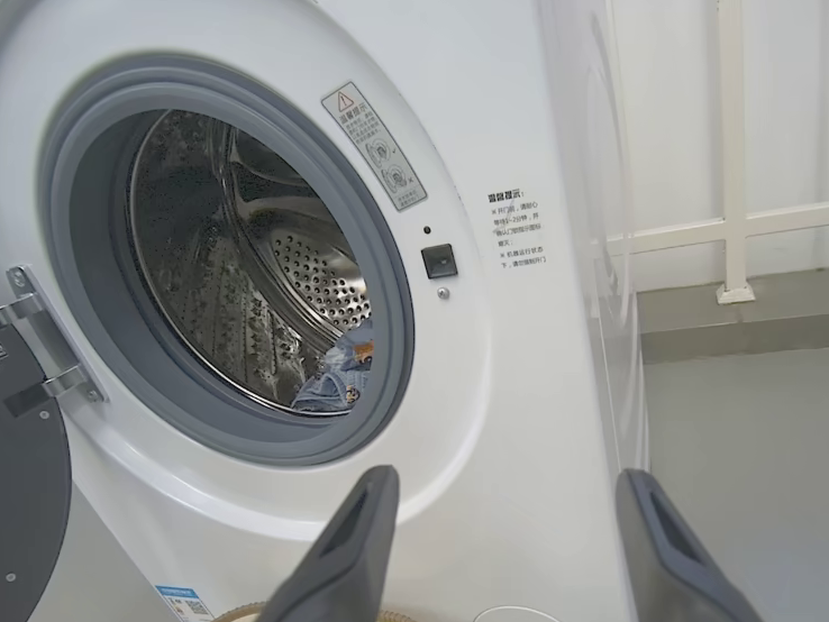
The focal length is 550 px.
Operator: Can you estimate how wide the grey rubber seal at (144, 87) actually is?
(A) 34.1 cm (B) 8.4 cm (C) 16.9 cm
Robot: A
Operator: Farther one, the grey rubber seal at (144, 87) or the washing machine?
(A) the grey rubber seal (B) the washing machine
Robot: B
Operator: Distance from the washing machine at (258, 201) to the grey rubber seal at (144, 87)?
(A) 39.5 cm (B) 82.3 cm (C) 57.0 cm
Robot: A
